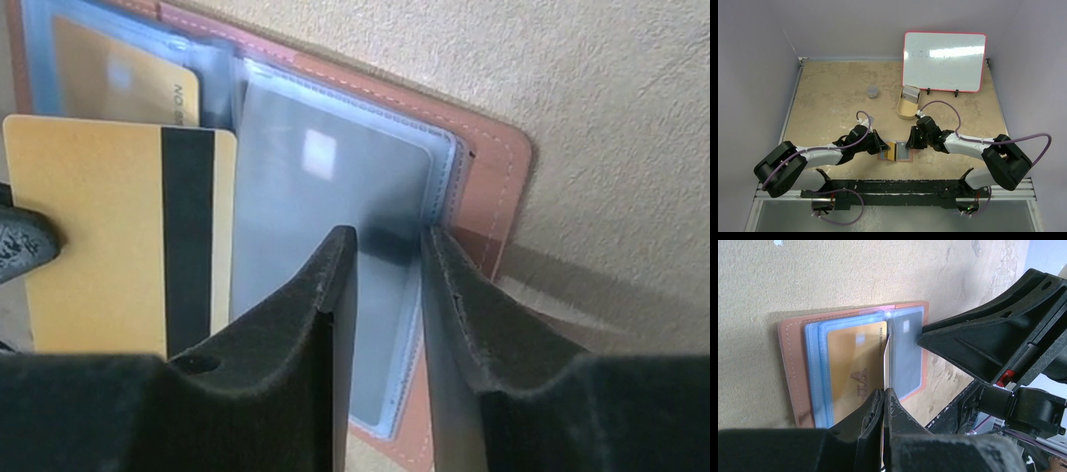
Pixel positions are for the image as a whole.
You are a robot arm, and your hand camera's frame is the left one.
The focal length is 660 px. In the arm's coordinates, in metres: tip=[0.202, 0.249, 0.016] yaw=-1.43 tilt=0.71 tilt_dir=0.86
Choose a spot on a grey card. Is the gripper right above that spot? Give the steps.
Grey card: pixel (309, 207)
Going straight down, the gripper lands at: (397, 231)
Error right in the picture ≈ -0.025 m
Error up in the picture ≈ 0.002 m
Picture right, in the arm's axes = (cos(yaw), sin(yaw)) = (cos(-1.43), sin(-1.43)) = (0.140, -0.990)
Picture up, in the arm's axes = (-sin(yaw), cos(yaw)) = (0.990, 0.140)
Move = error right × picture right + error up × picture up = -0.025 × (0.140, -0.990) + 0.002 × (0.990, 0.140) = (-0.002, 0.025) m
New position = tip + move = (0.202, 0.249) + (-0.002, 0.025) = (0.200, 0.274) m
Distance to move = √((-0.002)² + 0.025²) = 0.025 m
Lined up (within 0.02 m)? 0.025 ≥ 0.02, so no
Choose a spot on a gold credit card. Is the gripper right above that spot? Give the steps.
Gold credit card: pixel (104, 237)
Going straight down, the gripper lands at: (397, 231)
Error right in the picture ≈ -0.073 m
Error up in the picture ≈ -0.009 m
Picture right, in the arm's axes = (cos(yaw), sin(yaw)) = (cos(-1.43), sin(-1.43)) = (0.140, -0.990)
Picture up, in the arm's axes = (-sin(yaw), cos(yaw)) = (0.990, 0.140)
Move = error right × picture right + error up × picture up = -0.073 × (0.140, -0.990) + (-0.009) × (0.990, 0.140) = (-0.019, 0.071) m
New position = tip + move = (0.202, 0.249) + (-0.019, 0.071) = (0.183, 0.320) m
Distance to move = √((-0.019)² + 0.071²) = 0.073 m
Lined up (within 0.02 m)? 0.073 ≥ 0.02, so no
